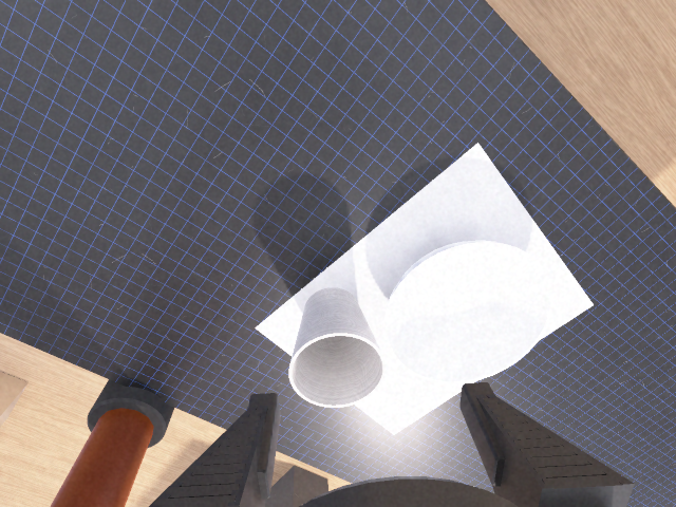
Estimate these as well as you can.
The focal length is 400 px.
If you measured from the camera, would the spot at <14, 181> or the bowl at <468, 312> be closer?
The spot at <14, 181>.
Judge whether the spot at <645, 14> lies more than 91 inches away from the camera.
Nope.
Depth estimate for the spot at <671, 433>, please. Round it. Don't use digits.
Twenty-three inches.
The cup at <335, 357> closer than the spot at <397, 83>?
Nope.
